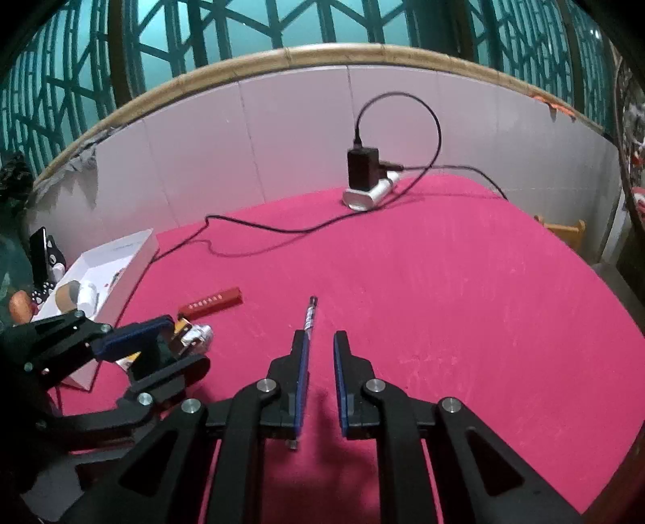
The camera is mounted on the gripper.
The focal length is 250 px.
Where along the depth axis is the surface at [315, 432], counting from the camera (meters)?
Approx. 0.151 meters.
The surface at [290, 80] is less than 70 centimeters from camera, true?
Yes.
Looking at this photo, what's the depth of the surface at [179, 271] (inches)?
Approx. 13.0 inches.
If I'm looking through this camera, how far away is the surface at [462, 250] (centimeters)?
Approx. 27.7 centimeters.
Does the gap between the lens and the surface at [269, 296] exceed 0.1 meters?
Yes.
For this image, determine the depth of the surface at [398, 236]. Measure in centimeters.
Approx. 31.9 centimeters.
